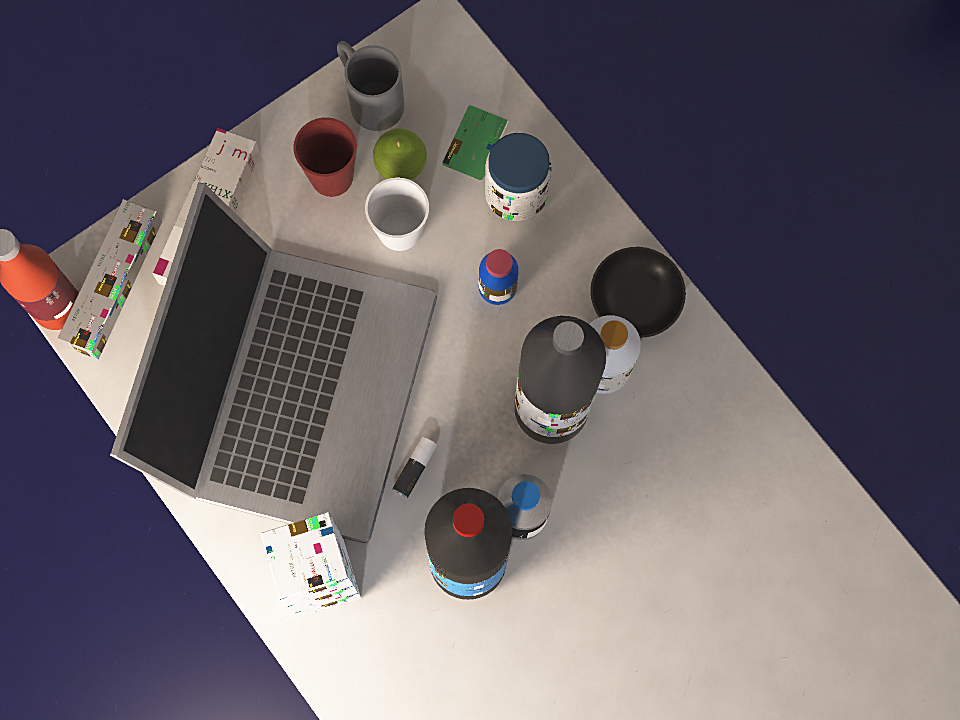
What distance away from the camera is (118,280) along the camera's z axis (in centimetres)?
182.0

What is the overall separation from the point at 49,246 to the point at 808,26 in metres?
1.481

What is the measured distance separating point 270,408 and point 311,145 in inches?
12.51

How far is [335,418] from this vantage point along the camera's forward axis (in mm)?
1806

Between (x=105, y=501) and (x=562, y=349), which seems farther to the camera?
(x=105, y=501)

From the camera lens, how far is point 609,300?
1.853 meters

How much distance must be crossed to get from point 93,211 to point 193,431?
1.219 m

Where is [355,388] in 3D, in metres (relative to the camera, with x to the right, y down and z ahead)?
(-0.146, 0.033, 1.816)

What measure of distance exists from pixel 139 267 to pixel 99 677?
3.428 feet

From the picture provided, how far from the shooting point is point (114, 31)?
2.943 metres

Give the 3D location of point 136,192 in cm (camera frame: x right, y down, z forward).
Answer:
(-63.3, -30.9, 286.1)

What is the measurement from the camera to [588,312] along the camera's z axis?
185.4cm

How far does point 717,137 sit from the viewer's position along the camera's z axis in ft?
9.513

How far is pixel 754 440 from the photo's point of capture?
1.816 metres

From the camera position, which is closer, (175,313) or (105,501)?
(175,313)

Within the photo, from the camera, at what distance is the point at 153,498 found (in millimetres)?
2717

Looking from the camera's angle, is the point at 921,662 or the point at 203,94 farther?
the point at 203,94
